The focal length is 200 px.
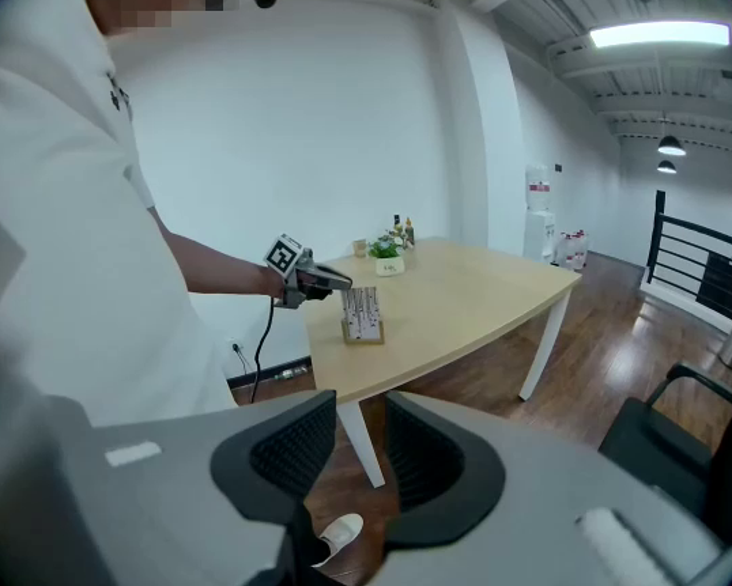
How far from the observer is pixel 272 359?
52.25 inches

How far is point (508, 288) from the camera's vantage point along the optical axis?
61.9cm

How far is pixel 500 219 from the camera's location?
133.5cm

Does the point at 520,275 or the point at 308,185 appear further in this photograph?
the point at 308,185

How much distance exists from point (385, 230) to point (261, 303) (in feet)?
2.992

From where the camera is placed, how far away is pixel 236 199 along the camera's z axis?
93.9 cm

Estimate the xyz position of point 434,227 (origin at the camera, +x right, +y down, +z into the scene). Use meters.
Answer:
(0.506, -0.480, 1.440)

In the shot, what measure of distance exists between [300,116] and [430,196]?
0.976 metres

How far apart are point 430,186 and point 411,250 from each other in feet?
1.791

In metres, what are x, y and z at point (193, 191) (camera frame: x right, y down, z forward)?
(-0.917, -0.547, 0.834)

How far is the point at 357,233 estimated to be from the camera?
1.255m

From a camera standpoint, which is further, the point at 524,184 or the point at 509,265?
the point at 524,184

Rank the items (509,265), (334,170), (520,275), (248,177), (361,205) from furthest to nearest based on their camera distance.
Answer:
(361,205), (334,170), (248,177), (509,265), (520,275)

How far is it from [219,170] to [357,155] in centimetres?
77.7

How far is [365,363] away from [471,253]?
868mm

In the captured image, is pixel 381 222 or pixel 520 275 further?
pixel 381 222

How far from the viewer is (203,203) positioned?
0.878 metres

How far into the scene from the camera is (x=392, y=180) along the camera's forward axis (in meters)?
1.210

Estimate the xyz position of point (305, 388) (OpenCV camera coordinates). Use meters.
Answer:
(-0.409, 0.650, 1.296)

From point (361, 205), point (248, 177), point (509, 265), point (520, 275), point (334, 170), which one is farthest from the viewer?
point (361, 205)

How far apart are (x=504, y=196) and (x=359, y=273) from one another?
126.5 cm

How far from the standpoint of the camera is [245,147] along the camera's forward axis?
0.862 metres

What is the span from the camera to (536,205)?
5.041ft
